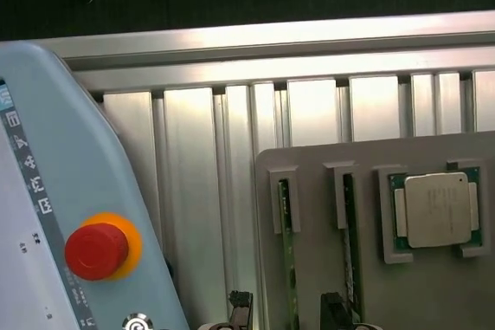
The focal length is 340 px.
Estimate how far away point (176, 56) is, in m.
0.221
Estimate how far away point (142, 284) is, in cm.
19.2
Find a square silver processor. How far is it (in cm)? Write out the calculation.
Location: (438, 197)
Endpoints: (436, 173), (440, 245)
Span in the image = √((440 - 436)² + (245 - 173)²) = 72 px
Physical span ≈ 4.3 cm
Distance from the camera = focal length × physical span / span in the image = 340 × 4.3 / 72 = 20.3 cm
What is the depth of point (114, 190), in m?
0.188
